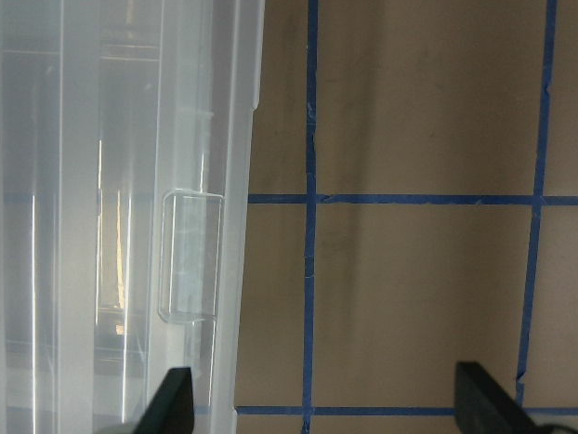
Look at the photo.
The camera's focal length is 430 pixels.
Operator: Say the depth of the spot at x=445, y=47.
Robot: It's roughly 43.1 centimetres from the lens.
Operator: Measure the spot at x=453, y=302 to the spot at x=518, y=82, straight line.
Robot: About 23.6 centimetres.
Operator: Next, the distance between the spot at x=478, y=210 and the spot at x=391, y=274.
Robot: About 11.2 centimetres.
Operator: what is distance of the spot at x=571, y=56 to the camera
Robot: Around 43.1 centimetres.
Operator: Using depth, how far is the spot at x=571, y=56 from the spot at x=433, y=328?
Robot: Estimated: 31.2 centimetres.
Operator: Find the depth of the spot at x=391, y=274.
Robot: That's 46.2 centimetres.
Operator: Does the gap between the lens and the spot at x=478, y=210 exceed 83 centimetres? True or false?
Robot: false
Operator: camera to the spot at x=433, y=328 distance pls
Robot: Approximately 47.0 centimetres.
